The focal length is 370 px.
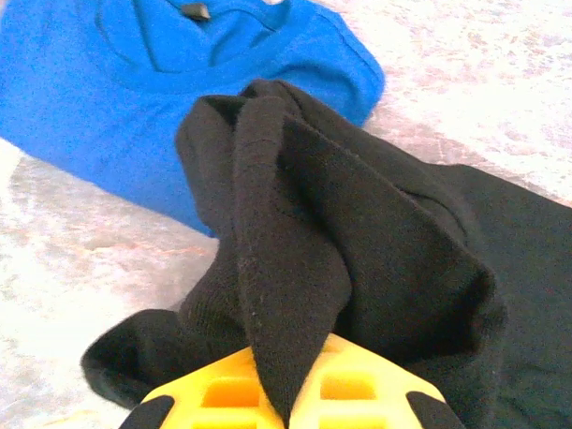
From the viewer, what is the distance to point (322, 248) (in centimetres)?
8.9

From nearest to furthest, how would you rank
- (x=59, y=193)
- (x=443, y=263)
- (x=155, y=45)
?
(x=443, y=263) < (x=155, y=45) < (x=59, y=193)

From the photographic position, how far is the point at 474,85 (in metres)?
0.27

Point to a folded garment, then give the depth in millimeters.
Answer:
(103, 93), 248 millimeters

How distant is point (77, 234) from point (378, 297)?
9.80 inches

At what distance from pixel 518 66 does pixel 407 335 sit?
0.864 ft

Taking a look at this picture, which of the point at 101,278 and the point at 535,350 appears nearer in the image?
the point at 535,350

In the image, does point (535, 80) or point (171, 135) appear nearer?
point (171, 135)

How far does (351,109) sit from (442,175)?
0.07 m

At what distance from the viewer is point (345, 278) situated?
9.2 cm

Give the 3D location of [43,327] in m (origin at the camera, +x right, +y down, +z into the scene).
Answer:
(-0.175, 0.081, 0.263)

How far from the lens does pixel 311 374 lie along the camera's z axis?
0.07m

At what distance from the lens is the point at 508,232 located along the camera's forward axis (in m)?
0.23

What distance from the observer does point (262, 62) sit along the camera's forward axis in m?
0.25

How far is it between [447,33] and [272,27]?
133 mm

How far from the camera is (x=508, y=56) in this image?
0.892 feet

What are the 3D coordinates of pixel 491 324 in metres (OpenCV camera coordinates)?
(0.052, 0.028, 0.093)

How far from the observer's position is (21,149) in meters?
0.27
